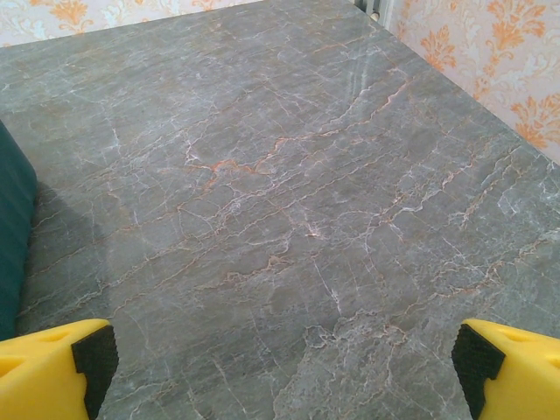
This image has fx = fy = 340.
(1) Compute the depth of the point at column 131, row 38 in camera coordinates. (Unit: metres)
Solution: 0.355 m
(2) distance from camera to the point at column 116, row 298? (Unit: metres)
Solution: 0.172 m
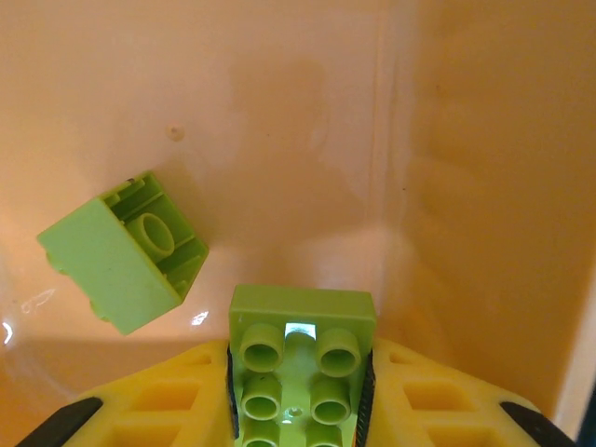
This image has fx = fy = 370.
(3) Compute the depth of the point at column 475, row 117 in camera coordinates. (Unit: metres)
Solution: 0.086 m
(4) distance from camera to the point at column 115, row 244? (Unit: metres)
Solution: 0.083 m
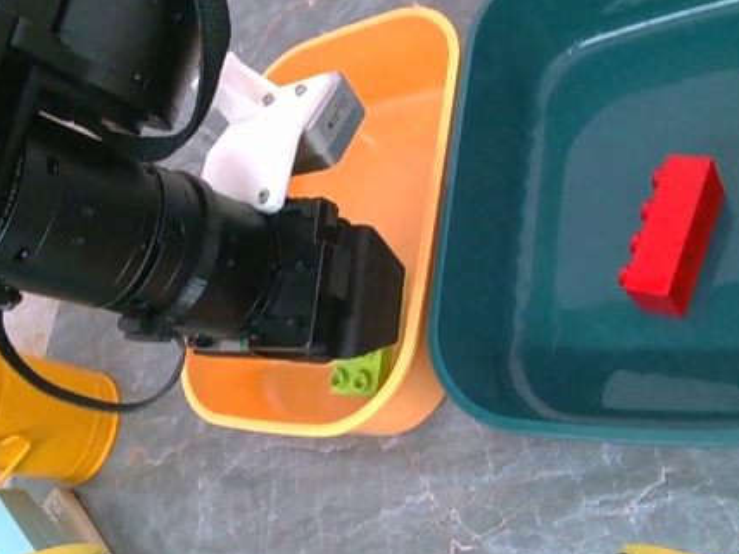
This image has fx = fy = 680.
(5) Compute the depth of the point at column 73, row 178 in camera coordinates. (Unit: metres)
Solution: 0.202 m
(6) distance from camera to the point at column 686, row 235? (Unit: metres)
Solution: 0.283 m
